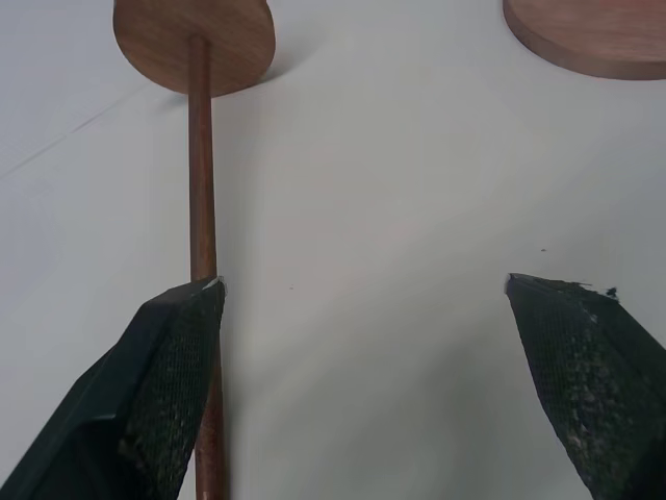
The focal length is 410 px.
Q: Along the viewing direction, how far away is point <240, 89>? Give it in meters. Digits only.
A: 0.268
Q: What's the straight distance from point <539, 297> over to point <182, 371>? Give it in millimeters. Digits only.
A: 73
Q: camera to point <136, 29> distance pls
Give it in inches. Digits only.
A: 8.7
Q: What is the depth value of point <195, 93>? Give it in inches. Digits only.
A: 8.7
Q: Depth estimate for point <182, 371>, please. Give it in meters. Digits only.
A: 0.074
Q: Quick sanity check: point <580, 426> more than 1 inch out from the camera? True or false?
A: True.
